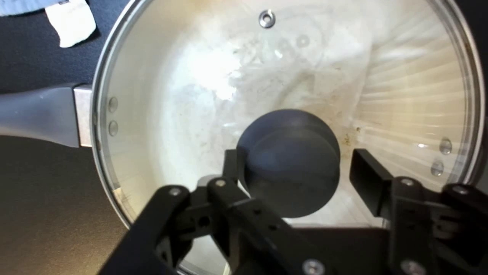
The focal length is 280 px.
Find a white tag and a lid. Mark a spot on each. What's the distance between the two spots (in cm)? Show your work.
White tag: at (70, 16), depth ≈ 23.9 cm
Lid: at (211, 63), depth ≈ 25.3 cm
Gap in the image plane ≈ 12.4 cm
Depth gap = 25.3 - 23.9 = 1.4 cm
Straight-line distance = sqrt(gap in the image plane^2 + depth gap^2) = sqrt(12.4^2 + 1.4^2) = 12.5 cm
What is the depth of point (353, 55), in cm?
24.9
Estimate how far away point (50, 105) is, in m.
0.201
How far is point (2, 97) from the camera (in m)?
0.196
